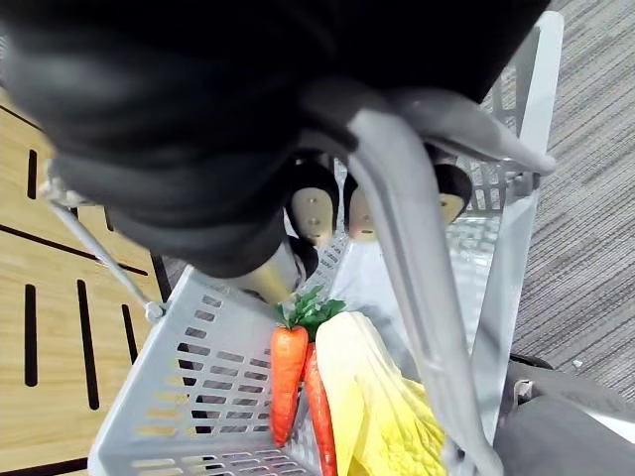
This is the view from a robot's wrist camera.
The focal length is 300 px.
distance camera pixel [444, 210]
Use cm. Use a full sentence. Pixel [444, 210] appears at a camera distance of 8.7 centimetres.
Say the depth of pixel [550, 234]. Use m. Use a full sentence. Measured from the camera, pixel [550, 234] is 0.583 metres away.
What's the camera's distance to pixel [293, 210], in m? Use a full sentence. Pixel [293, 210] sits 0.092 metres from the camera.
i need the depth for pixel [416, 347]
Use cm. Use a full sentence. The range from the camera to pixel [416, 347] is 6.8 centimetres.
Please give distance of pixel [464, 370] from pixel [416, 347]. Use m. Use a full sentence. The straight-line distance between pixel [464, 370] and pixel [416, 347] is 0.012 metres.
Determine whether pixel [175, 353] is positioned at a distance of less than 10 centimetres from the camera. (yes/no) no
